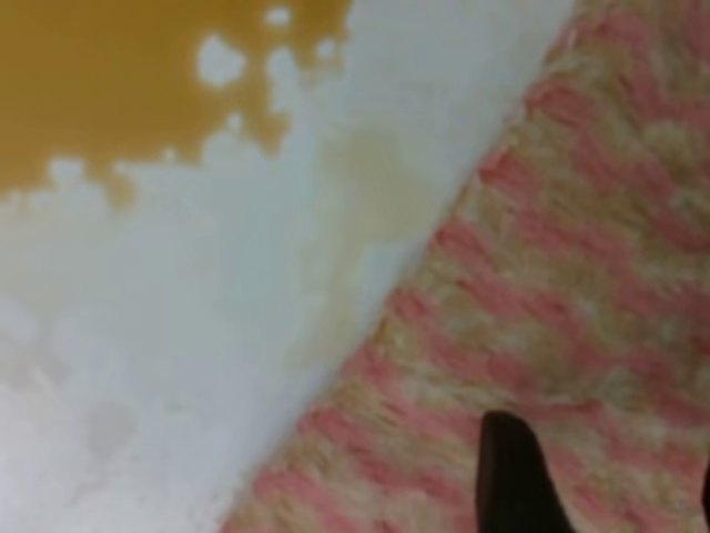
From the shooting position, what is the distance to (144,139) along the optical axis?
156 mm

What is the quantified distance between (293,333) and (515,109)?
7.1 cm

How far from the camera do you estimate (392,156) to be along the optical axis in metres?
0.15

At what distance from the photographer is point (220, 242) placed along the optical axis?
0.520 ft

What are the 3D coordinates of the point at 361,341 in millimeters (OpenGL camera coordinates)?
(4, -12, -152)

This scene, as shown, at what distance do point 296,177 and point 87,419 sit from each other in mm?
79

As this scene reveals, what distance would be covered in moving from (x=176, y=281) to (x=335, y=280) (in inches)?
1.48

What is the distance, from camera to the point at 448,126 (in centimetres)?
15.1

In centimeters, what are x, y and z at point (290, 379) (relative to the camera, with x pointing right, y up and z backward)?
(-1.3, -2.2, -16.2)

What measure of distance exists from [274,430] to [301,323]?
0.03 m

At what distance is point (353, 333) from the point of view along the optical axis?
15.8 cm

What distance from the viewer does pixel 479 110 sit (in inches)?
5.91

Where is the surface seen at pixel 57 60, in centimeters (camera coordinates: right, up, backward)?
(-6.4, 5.0, -15.2)

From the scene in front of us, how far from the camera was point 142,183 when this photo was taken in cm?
15.7

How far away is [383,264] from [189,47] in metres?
0.07

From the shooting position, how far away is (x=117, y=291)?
0.16 m

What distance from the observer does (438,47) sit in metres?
0.15
